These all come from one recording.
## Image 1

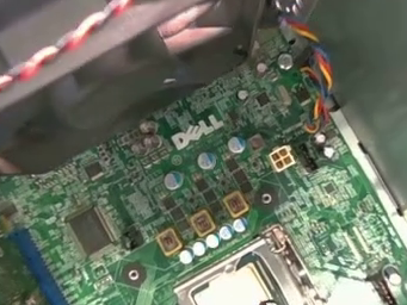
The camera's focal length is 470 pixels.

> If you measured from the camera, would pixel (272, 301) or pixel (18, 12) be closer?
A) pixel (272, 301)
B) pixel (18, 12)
B)
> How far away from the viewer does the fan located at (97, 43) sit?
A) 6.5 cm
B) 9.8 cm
B)
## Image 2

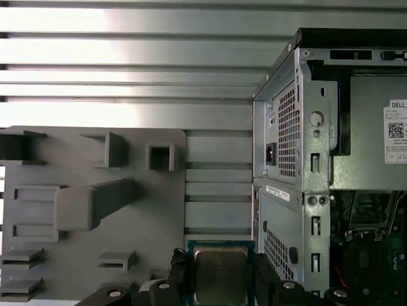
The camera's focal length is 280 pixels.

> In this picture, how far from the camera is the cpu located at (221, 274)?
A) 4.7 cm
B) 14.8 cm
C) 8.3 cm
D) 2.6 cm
B)
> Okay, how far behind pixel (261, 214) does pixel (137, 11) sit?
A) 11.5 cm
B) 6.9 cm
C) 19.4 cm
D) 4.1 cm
B)
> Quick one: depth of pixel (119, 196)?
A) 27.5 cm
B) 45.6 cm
A)
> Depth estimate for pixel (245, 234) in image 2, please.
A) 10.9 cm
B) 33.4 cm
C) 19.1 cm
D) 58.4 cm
B)
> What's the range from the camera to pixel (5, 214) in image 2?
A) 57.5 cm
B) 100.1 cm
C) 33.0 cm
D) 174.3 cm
C)
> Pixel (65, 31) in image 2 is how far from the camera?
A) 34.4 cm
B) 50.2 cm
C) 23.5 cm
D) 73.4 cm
A)
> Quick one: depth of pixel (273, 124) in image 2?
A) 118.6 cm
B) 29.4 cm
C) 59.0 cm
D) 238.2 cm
B)
